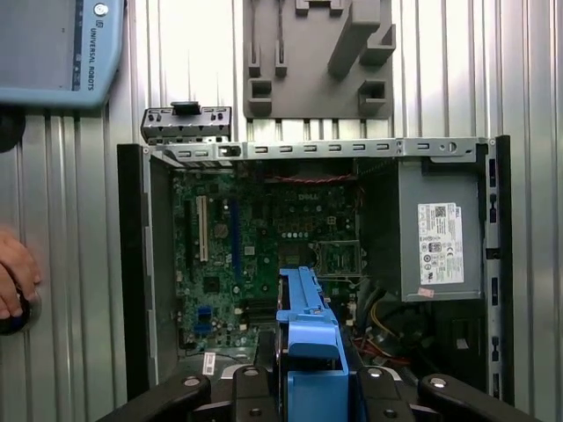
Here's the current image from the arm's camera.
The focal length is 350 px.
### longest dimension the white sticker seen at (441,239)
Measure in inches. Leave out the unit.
3.0

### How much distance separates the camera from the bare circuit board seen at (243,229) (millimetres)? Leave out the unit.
466

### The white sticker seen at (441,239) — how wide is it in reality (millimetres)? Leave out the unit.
41

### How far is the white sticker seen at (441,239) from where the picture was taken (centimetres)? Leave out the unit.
33.2

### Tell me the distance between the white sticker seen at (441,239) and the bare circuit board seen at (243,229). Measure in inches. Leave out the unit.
9.6

